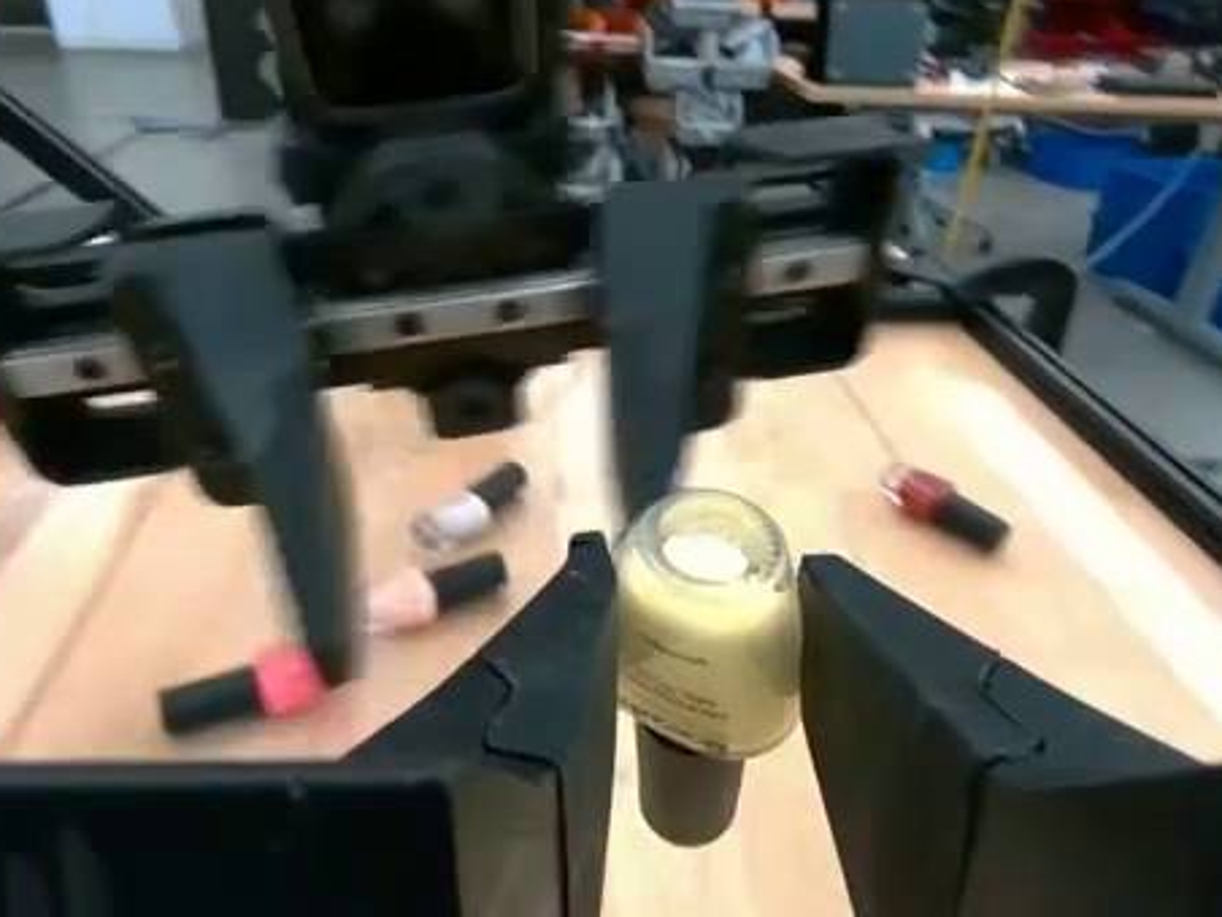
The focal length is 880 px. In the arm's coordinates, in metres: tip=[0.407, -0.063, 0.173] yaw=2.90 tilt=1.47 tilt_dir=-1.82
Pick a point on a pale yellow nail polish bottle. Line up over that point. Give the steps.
Pale yellow nail polish bottle: pixel (696, 593)
Where the gripper would land: (699, 584)
Error right in the picture ≈ -0.002 m
Error up in the picture ≈ -0.013 m
Picture right, in the arm's axes = (cos(yaw), sin(yaw)) = (cos(2.90), sin(2.90)) = (-0.971, 0.239)
Picture up, in the arm's axes = (-sin(yaw), cos(yaw)) = (-0.239, -0.971)
Move = error right · picture right + error up · picture up = -0.002 · (-0.971, 0.239) + (-0.013) · (-0.239, -0.971) = (0.005, 0.012) m
New position = tip + move = (0.407, -0.063) + (0.005, 0.012) = (0.412, -0.051) m
Length of the move = √(0.005² + 0.012²) = 0.013 m
Lined up before the move (within 0.02 m)? 0.013 < 0.02, so yes
